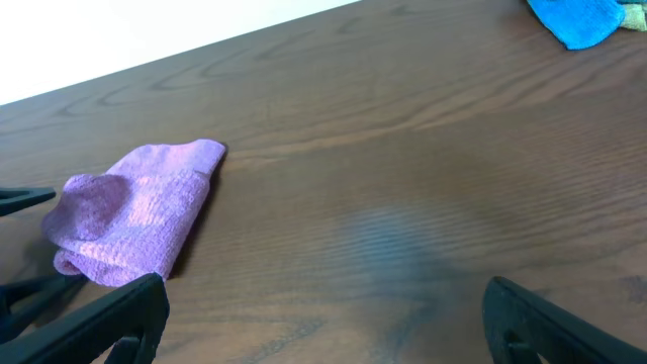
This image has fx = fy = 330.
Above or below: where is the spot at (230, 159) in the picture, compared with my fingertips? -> The spot at (230, 159) appears above the fingertips in the picture.
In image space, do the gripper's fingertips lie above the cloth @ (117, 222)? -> No.
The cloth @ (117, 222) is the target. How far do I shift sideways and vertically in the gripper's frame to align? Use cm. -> Move 20.4 cm to the left and 10.3 cm down.
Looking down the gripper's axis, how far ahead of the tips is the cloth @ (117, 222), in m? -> The cloth @ (117, 222) is 0.205 m ahead.
